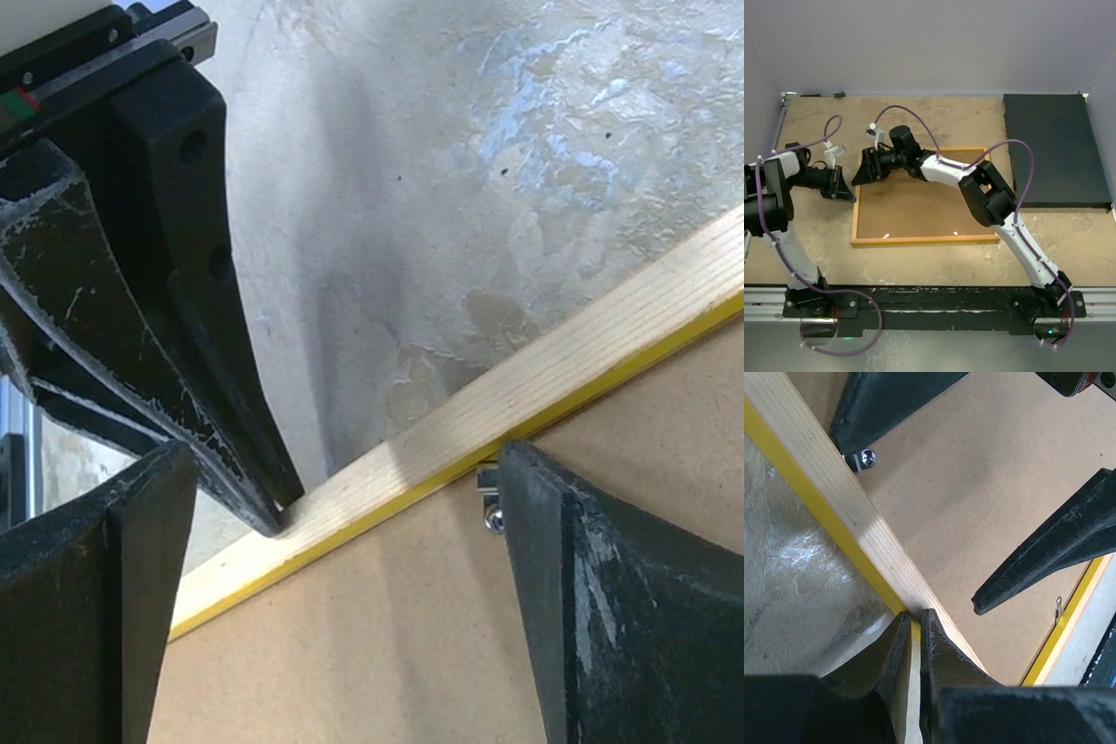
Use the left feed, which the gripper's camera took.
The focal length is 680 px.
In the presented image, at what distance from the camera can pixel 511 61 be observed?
0.187 m

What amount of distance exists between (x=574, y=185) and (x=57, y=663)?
147mm

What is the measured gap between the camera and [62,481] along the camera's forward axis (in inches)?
15.09

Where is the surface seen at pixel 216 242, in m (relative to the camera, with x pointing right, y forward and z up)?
(-0.036, 0.155, 0.030)

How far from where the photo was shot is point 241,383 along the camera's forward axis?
0.564 ft

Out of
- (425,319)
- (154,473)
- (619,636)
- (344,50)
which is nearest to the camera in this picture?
(619,636)

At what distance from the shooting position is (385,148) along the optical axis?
22.0 cm

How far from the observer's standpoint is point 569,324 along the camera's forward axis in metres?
0.140

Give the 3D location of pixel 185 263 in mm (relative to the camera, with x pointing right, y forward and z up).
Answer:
(-42, 150, 24)

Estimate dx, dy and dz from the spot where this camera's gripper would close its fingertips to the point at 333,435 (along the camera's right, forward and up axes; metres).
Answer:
(-0.007, 0.067, -0.002)

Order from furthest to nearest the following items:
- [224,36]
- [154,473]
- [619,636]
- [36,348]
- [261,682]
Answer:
[224,36] > [261,682] > [36,348] > [154,473] > [619,636]

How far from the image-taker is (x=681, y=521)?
133 millimetres

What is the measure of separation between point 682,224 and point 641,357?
34 mm

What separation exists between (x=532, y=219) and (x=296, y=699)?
15.5 centimetres

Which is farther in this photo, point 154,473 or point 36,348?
point 36,348

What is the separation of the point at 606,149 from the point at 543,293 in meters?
0.036

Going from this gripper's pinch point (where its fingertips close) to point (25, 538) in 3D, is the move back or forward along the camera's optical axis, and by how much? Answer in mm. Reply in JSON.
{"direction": "back", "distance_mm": 61}

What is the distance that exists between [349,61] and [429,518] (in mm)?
165

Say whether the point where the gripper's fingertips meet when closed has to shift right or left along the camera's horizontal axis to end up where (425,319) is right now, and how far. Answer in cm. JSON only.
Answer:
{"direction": "right", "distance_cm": 2.1}

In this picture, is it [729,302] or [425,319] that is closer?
[729,302]

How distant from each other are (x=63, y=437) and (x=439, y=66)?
0.305 metres

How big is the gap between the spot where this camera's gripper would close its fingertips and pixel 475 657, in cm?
5.9

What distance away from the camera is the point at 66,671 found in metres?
0.080

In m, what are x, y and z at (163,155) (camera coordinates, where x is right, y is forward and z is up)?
(-0.040, 0.128, 0.041)

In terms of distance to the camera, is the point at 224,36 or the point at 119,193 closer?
the point at 119,193

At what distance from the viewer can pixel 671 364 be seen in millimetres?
138

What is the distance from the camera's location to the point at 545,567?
115 mm
